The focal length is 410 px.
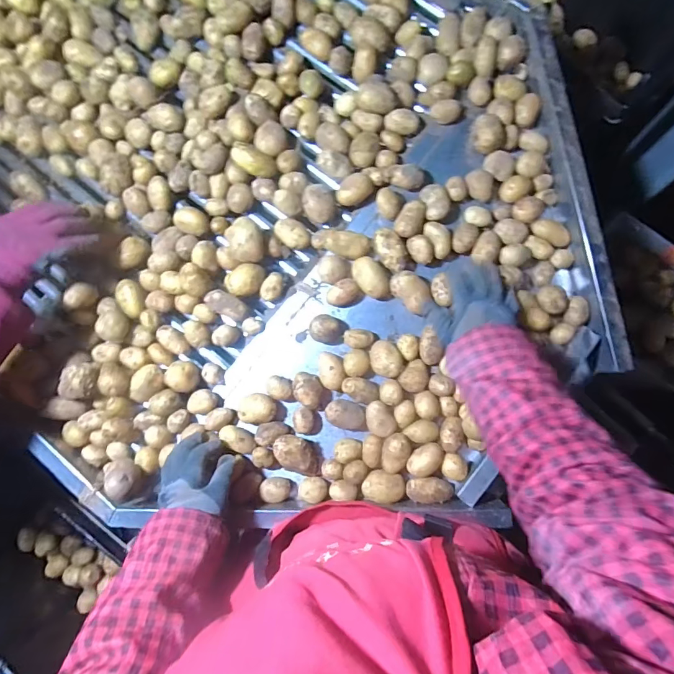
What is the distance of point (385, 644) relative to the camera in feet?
0.739

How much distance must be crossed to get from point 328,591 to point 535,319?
1.541ft

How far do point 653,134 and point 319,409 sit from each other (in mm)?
773

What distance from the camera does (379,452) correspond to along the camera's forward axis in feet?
1.953

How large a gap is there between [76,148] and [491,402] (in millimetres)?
759

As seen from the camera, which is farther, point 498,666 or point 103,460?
point 103,460

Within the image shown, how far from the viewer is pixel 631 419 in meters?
0.637

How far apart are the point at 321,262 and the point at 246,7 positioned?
1.490ft

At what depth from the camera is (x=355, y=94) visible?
653mm

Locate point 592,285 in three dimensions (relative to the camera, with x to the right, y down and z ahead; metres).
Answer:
(0.365, -0.073, 0.585)

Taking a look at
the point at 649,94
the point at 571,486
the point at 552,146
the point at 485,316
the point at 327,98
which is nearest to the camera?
the point at 571,486

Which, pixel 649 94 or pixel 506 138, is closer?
pixel 506 138

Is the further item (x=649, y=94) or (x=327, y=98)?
(x=649, y=94)

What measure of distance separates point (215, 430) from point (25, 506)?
0.735 m

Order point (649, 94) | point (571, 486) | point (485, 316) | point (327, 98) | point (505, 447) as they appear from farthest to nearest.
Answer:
point (649, 94), point (327, 98), point (485, 316), point (505, 447), point (571, 486)

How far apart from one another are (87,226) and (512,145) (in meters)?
0.649

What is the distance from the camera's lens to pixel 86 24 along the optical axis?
71.2 centimetres

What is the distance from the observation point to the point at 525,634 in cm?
20.4

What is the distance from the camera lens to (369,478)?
58.7 centimetres

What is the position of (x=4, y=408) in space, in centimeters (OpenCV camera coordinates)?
(-59.8, 12.9, 73.6)

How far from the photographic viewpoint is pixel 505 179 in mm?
630

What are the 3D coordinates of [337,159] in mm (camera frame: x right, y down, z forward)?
(0, -274, 632)

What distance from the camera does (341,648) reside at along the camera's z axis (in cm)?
21.8
